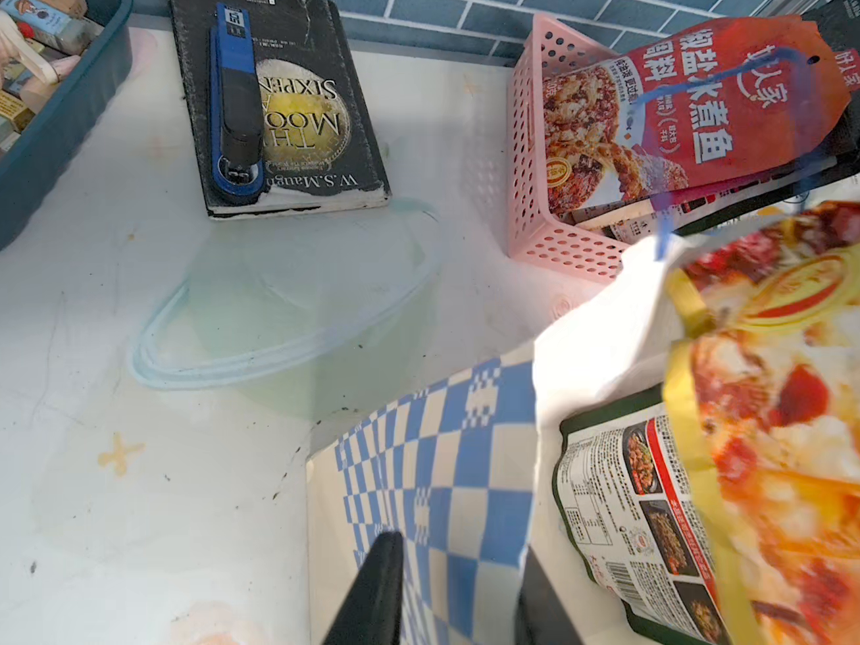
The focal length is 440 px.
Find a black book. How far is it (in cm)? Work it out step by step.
Location: (325, 168)
Opposite edges: (188, 107), (356, 76)
Span in the image = √((356 − 188)² + (107 − 76)²) = 171 px
True span ≈ 14.9 cm
Depth = focal length × true span ÷ span in the image = 440 × 14.9 ÷ 171 = 38.3 cm
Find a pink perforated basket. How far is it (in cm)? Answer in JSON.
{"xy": [544, 242], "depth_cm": 42.2}
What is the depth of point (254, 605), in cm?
27.7
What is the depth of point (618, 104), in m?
0.437
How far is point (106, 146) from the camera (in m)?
0.334
